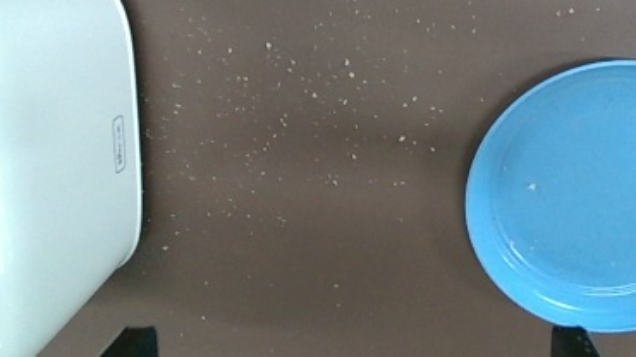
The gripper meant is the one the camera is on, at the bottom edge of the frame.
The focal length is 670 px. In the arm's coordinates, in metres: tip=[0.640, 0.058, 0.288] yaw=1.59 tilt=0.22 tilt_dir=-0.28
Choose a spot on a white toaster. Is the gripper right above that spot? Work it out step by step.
White toaster: at (7, 169)
Spot straight below the gripper: (412, 52)
Error right in the picture: about -0.187 m
Error up in the picture: about -0.017 m
Picture right, in the arm's axes = (cos(yaw), sin(yaw)) = (cos(1.59), sin(1.59)) = (-0.019, 1.000)
Picture up, in the arm's axes = (-sin(yaw), cos(yaw)) = (-1.000, -0.019)
Move = error right * picture right + error up * picture up = -0.187 * (-0.019, 1.000) + (-0.017) * (-1.000, -0.019) = (0.021, -0.187) m
New position = tip + move = (0.640, 0.058) + (0.021, -0.187) = (0.661, -0.129) m
Length of the move = sqrt(0.021^2 + (-0.187)^2) = 0.188 m
Lined up (within 0.02 m)? 0.188 >= 0.02, so no
